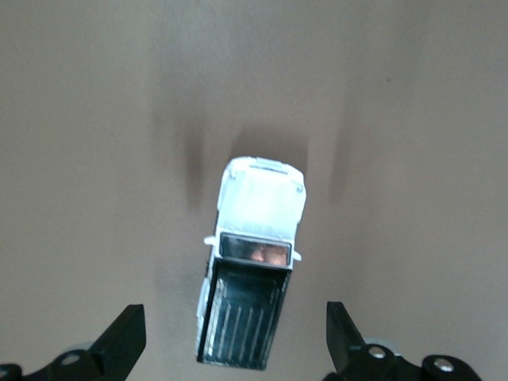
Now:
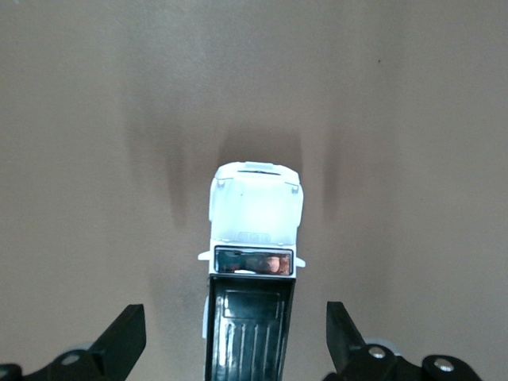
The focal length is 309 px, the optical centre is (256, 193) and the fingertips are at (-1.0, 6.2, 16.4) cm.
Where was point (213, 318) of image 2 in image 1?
[212, 298]
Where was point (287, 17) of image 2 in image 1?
[310, 28]
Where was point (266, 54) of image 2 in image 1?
[286, 60]
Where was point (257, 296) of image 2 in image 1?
[255, 282]
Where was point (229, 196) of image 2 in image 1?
[239, 188]
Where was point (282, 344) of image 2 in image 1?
[272, 328]
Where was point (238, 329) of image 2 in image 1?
[234, 310]
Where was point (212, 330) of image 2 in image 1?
[210, 309]
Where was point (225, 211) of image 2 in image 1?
[233, 201]
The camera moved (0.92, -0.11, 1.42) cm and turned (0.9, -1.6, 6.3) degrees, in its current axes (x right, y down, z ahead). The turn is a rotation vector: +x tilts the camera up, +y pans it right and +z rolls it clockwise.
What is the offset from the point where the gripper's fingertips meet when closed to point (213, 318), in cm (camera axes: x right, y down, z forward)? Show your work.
Same point in image 1: (212, 298)
Lens distortion: small
Corrected for the turn = (212, 298) rotated by (-0.9, 1.6, -6.3) degrees = (233, 307)
Disparity in x = 233 - 213 = 20 px
Pixels from centre = 233 - 256 = -23 px
Depth = (focal length * move right - pixels from centre * move ahead) / disparity = (309 * 0.92 - (-23) * 1.42) / 20 = (284.28 - (-32.66)) / 20 = 316.94 / 20 = 15.8 cm
Right of the camera = (x - centre x) * depth / focal length = (213 - 256) * 15.8 / 309 = -2.2 cm
Down from the camera = (y - centre y) * depth / focal length = (318 - 193) * 15.8 / 309 = 6.4 cm
Offset = (right, down, depth) - fingertips = (-2.2, 6.4, 15.8) - (-1.0, 6.2, 16.4) = (-1.2, 0.2, -0.6) cm
Would closing now pinch that exact spot? yes
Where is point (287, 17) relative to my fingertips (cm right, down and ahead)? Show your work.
Same point in image 1: (310, 28)
Lens distortion: small
Corrected for the turn = (310, 28) rotated by (-0.9, 1.6, -6.3) degrees = (300, 28)
Disparity in x = 300 - 287 = 13 px
Pixels from centre = 300 - 256 = 44 px
Depth = (focal length * move right - pixels from centre * move ahead) / disparity = (309 * 0.92 - 44 * 1.42) / 13 = (284.28 - 62.48) / 13 = 221.8 / 13 = 17.1 cm
Right of the camera ≈ 1.8 cm
Down from the camera ≈ -9.9 cm
Offset = (right, down, depth) - fingertips = (1.8, -9.9, 17.1) - (-1.0, 6.2, 16.4) = (2.8, -16.1, 0.7) cm
Would closing now pinch that exact spot? no
